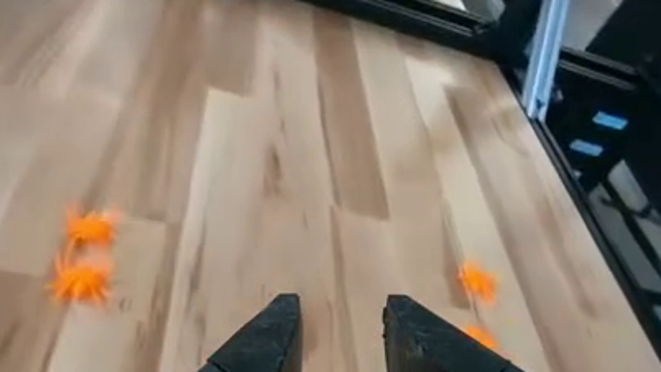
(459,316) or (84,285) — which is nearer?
(84,285)

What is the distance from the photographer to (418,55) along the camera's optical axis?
582 millimetres

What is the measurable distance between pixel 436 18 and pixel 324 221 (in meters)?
0.376

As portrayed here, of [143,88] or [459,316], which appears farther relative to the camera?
[143,88]

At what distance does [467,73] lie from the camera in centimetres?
59.5

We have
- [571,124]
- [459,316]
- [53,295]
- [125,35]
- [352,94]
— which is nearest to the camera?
[53,295]

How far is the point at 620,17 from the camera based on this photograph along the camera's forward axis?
2449mm

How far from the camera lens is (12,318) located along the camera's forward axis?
218 millimetres

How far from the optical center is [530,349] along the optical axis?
320 mm

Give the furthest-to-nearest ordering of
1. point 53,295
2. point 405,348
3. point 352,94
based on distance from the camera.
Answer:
point 352,94 → point 53,295 → point 405,348

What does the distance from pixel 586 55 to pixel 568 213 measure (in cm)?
32.7

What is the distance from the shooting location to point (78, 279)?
244 mm

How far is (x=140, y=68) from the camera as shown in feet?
1.267

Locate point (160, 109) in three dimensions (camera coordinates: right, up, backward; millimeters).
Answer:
(-116, 52, -361)

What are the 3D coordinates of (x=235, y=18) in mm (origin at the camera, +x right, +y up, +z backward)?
(-87, 152, -495)

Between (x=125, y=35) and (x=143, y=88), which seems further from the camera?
(x=125, y=35)

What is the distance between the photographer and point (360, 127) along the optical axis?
0.434m

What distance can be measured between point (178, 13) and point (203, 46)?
0.052 m

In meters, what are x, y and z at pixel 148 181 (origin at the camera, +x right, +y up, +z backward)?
(-0.107, 0.002, -0.308)

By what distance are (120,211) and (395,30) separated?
0.417 m

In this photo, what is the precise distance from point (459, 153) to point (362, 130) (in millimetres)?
89

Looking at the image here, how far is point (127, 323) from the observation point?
0.237 meters

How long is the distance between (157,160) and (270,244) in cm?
8.9
